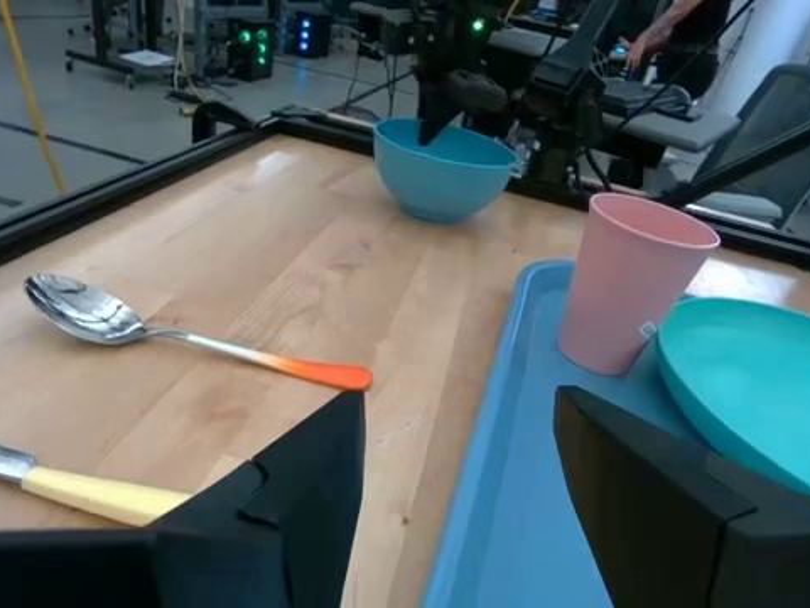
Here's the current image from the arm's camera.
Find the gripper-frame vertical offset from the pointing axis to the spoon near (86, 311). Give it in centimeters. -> 5 centimeters down
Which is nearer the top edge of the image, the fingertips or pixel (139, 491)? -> the fingertips
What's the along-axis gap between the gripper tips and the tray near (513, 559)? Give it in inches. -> 4 inches
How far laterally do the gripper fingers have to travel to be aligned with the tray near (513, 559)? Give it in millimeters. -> 39 millimeters right
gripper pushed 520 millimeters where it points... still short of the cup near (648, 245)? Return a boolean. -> false
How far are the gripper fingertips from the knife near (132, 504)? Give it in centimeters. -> 18 centimeters
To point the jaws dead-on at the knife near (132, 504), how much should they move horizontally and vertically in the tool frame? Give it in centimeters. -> 13 centimeters left, then 10 centimeters down
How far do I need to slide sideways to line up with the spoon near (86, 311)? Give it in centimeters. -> 19 centimeters left
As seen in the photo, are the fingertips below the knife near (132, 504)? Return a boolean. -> false
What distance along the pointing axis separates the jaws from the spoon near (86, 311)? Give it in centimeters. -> 20 centimeters
